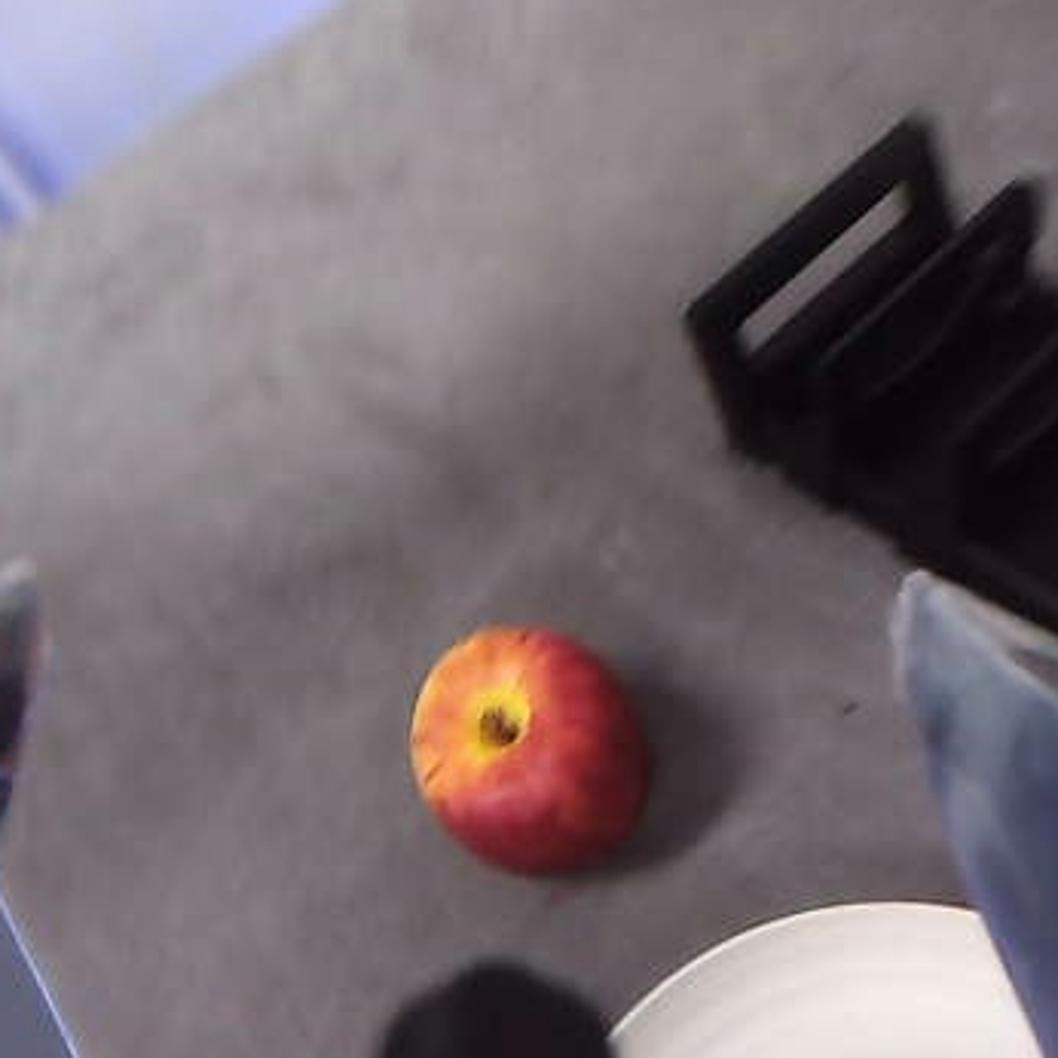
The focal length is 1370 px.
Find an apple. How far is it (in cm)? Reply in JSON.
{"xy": [530, 756], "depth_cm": 39.8}
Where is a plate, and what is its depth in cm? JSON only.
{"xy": [885, 992], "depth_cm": 36.6}
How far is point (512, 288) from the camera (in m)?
0.623
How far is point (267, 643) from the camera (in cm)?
53.5
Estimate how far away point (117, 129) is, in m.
1.458
